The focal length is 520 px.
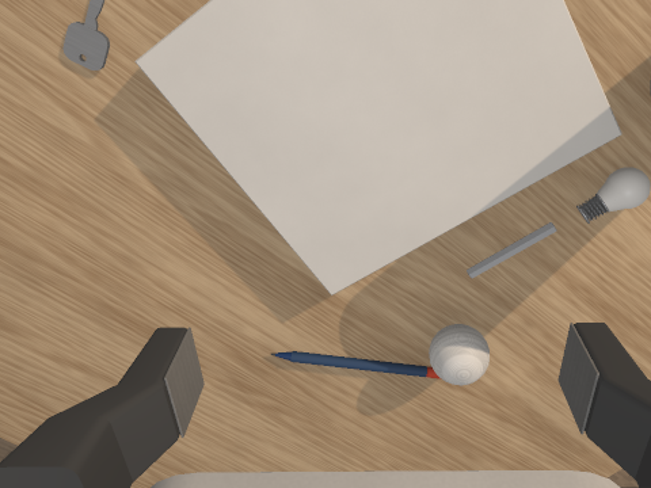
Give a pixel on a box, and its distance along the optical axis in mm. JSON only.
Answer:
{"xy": [381, 113], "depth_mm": 282}

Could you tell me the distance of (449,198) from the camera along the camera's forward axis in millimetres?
304

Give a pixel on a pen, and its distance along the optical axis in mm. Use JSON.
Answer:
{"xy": [358, 363], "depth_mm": 394}

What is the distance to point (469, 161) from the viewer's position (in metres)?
0.292

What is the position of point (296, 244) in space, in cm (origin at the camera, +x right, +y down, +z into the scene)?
(-1.8, 0.0, 32.7)

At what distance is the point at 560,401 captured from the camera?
40.8cm

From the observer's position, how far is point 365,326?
385mm

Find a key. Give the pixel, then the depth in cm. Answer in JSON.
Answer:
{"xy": [87, 39], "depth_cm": 29.8}

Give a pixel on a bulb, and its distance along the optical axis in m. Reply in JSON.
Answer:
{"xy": [617, 193], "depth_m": 0.296}

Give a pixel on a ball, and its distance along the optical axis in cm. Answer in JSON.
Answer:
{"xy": [459, 354], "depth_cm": 34.4}

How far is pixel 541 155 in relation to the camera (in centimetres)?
28.6

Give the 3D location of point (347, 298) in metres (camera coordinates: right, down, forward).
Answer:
(0.016, 0.040, 0.374)

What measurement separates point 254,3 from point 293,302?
0.201 m

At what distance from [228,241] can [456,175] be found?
159 millimetres

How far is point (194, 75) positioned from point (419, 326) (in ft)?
0.747

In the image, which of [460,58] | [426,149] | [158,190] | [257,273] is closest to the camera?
[460,58]

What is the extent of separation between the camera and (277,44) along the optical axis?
0.885 feet

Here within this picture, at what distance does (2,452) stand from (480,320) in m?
1.608

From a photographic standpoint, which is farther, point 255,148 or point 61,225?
point 61,225

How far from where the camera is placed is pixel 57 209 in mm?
356

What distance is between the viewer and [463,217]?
0.309 meters
